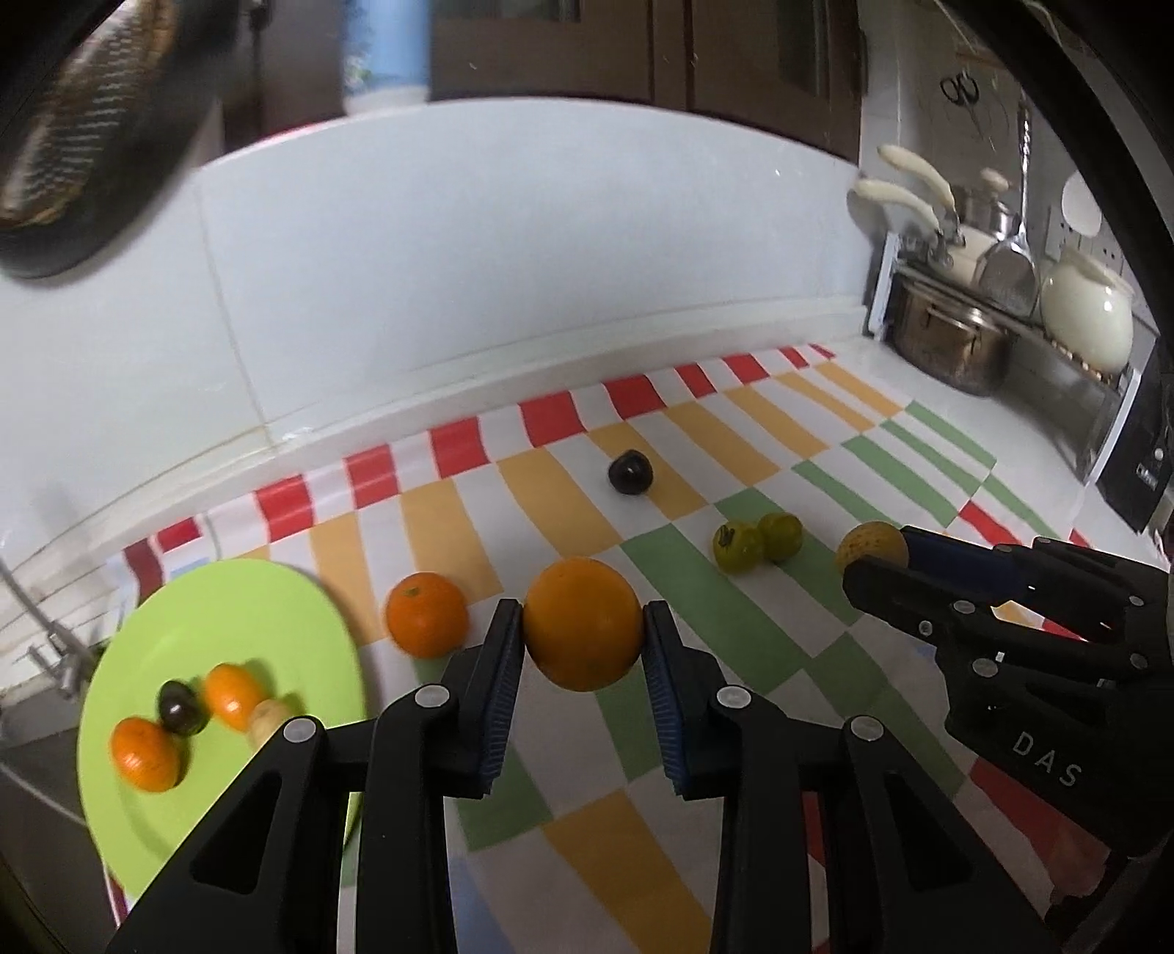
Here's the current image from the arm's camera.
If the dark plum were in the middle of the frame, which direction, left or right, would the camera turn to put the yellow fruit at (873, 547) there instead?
right
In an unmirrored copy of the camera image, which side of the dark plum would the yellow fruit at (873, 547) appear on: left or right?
right
